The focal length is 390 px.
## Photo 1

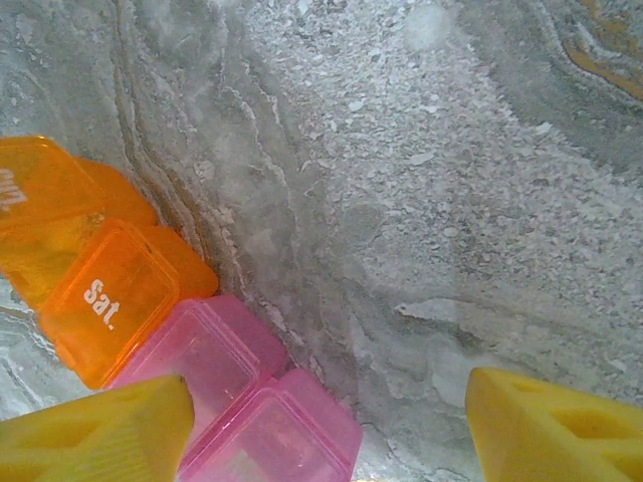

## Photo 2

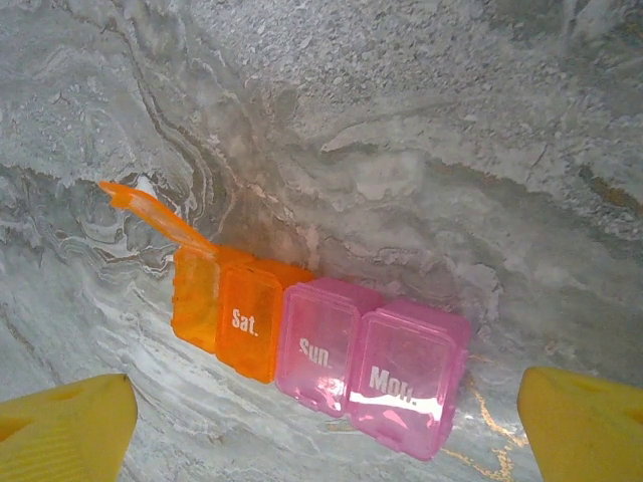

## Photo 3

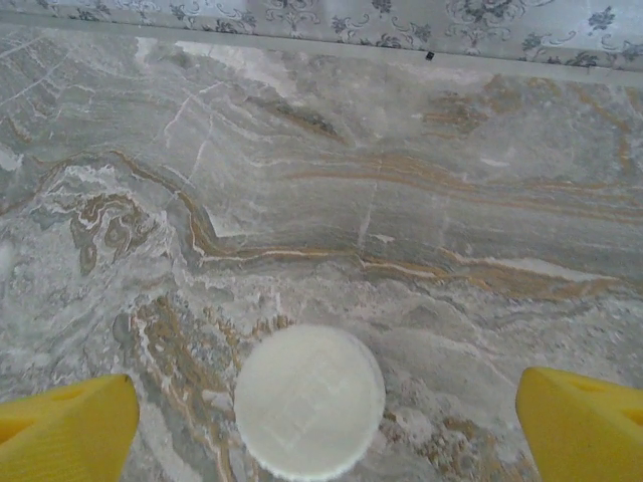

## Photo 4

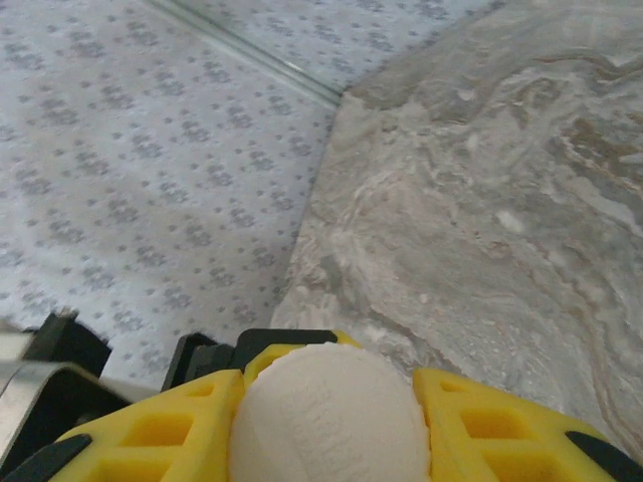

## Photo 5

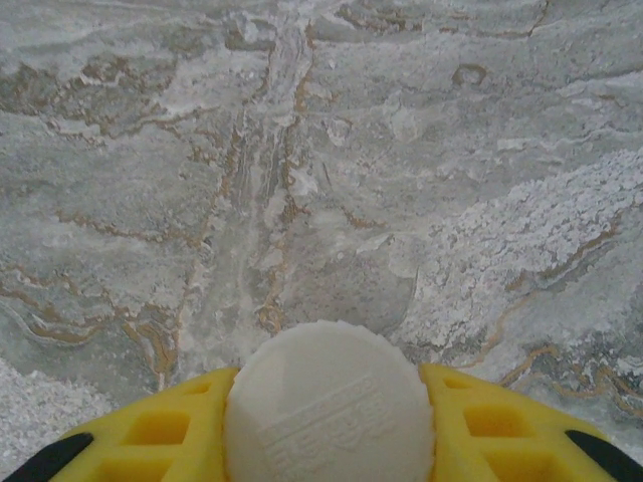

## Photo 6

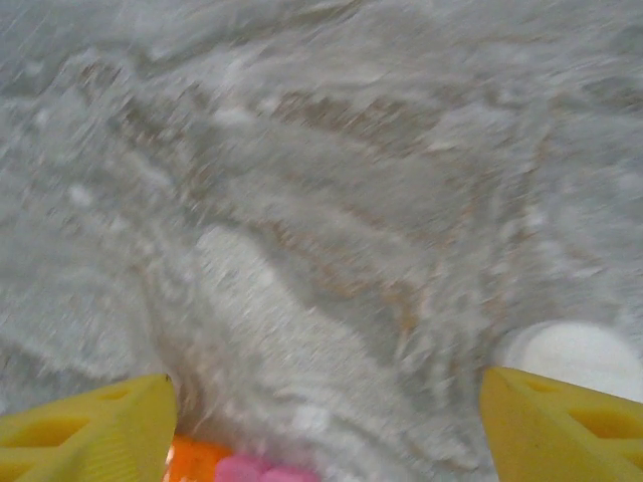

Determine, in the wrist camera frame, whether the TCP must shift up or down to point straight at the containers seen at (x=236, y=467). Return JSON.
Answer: {"value": "down"}
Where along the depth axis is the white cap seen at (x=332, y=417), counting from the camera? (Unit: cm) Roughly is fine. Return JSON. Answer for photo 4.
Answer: {"value_cm": 8}
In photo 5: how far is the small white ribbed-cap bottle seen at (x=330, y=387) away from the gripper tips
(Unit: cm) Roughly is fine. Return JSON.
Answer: {"value_cm": 2}
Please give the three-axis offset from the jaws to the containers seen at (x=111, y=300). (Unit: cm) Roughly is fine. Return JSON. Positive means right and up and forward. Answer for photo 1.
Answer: {"right_cm": -6, "up_cm": 2, "forward_cm": 1}
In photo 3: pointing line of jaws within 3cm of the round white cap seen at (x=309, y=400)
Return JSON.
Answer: {"value": true}
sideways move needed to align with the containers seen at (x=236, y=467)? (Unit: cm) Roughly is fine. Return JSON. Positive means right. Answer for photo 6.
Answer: {"right_cm": -5}
